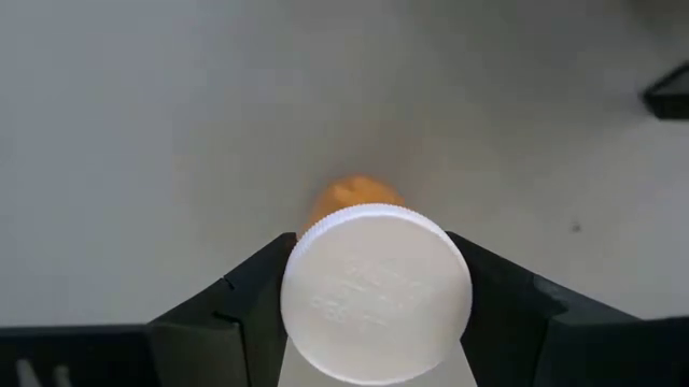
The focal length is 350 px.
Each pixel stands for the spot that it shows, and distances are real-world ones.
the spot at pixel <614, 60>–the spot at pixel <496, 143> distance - 5.0 cm.
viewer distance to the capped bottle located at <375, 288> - 8.2 cm.
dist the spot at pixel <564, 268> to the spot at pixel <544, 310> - 10.5 cm.
